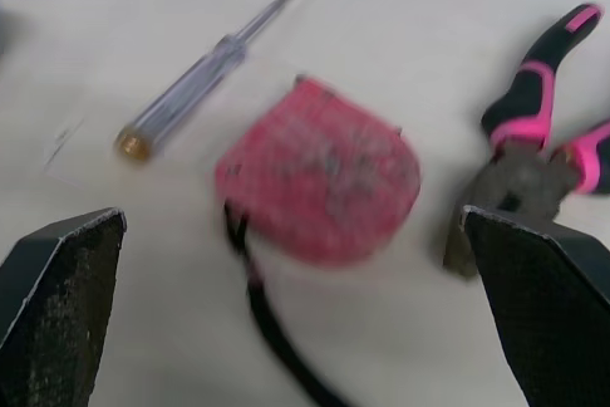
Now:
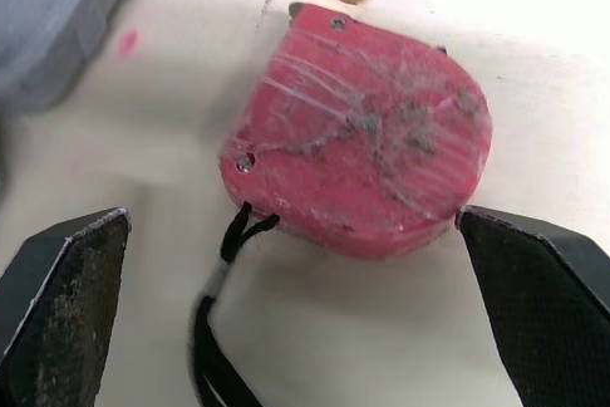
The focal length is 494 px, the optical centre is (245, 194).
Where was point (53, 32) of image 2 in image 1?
out of view
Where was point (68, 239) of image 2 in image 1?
on the gripper
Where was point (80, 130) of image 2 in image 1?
out of view
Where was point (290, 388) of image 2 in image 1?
out of view
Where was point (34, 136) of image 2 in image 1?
out of view
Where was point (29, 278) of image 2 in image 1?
on the gripper
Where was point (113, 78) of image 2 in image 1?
out of view
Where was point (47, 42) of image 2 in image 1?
out of view
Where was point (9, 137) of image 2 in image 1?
out of view
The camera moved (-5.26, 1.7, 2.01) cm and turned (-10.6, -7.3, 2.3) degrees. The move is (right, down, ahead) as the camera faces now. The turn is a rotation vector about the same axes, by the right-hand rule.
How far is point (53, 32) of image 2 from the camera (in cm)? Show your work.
In image 1: out of view, so can't triangulate
Depth ≈ 12.4 cm
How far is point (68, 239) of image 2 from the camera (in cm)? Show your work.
In image 1: it moves with the camera, so can't triangulate
Depth ≈ 7.3 cm
